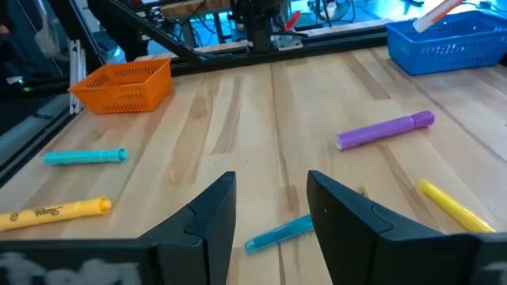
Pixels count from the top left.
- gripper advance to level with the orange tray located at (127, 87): 0.331 m
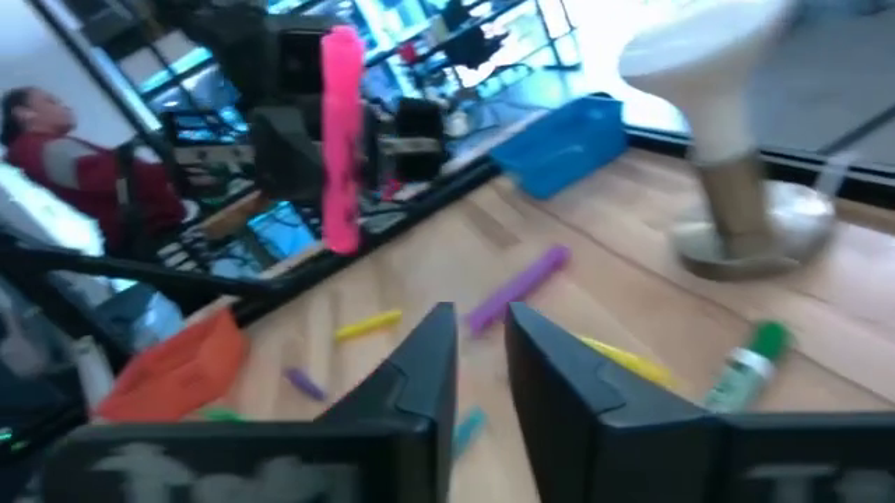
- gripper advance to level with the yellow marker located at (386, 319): 0.329 m
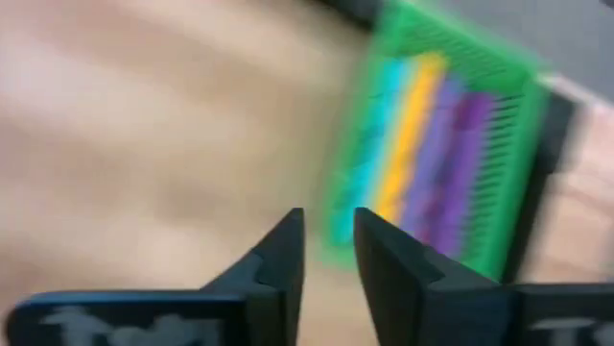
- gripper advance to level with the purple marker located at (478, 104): 0.126 m
